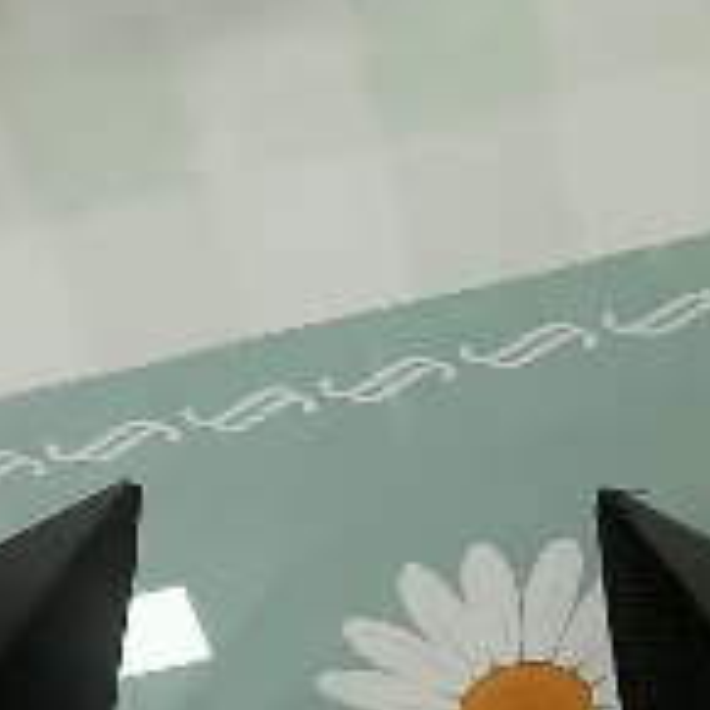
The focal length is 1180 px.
Operator: the camera and the spot at pixel column 247, row 516 more than 30 in apart?
Robot: no
Operator: From where this photo was taken, how far away is the spot at pixel column 281, row 41 (inches)? Round it.
Robot: The depth is 10 in.
Operator: how far is the spot at pixel column 565, row 443 from the spot at pixel column 124, row 222 in real life
Measure in inches. Round it.
Robot: About 5 in apart.
Operator: Can you tell how far the spot at pixel column 565, row 443 is from the camera (inches)? Round it.
Robot: Around 12 in.
Operator: How distant is the spot at pixel column 247, row 516 from the spot at pixel column 379, row 129 (inches)? Round it.
Robot: Roughly 4 in in a straight line.
Operator: How far away from the viewer does the spot at pixel column 22, row 291 sit (inches)? Round it.
Robot: It's about 11 in away.
